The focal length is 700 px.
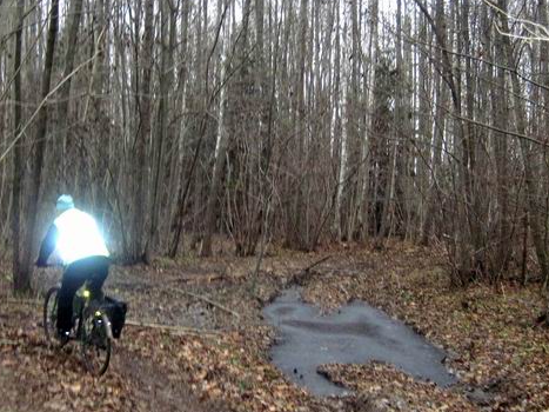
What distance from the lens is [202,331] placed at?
36.9ft

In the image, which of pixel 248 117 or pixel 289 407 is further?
pixel 248 117

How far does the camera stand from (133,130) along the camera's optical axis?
67.7 ft

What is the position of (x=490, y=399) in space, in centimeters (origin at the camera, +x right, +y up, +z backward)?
(278, -249, -901)

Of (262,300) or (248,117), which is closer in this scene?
(262,300)

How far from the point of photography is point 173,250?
861 inches

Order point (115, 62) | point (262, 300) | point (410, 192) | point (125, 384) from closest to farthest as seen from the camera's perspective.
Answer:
1. point (125, 384)
2. point (262, 300)
3. point (115, 62)
4. point (410, 192)

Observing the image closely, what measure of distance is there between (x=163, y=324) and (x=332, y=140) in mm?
19422

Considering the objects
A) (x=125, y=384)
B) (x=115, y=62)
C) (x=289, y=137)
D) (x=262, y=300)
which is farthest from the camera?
(x=289, y=137)

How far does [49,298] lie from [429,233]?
21068 millimetres

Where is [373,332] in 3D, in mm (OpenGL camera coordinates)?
(1885, -2410, -13386)

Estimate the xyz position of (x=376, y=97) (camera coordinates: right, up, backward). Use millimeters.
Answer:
(4829, 5131, -33154)

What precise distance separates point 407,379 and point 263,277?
9.21 meters

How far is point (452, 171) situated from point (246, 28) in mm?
7602

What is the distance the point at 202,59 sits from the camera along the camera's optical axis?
25971mm

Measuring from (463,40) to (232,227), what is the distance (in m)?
11.0

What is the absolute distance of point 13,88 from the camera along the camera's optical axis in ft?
42.4

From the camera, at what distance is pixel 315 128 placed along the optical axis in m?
28.1

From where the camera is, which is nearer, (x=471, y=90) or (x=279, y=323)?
(x=279, y=323)

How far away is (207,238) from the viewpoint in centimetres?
2359

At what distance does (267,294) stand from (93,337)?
28.3 ft

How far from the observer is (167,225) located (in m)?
22.3

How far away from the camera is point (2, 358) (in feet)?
24.2
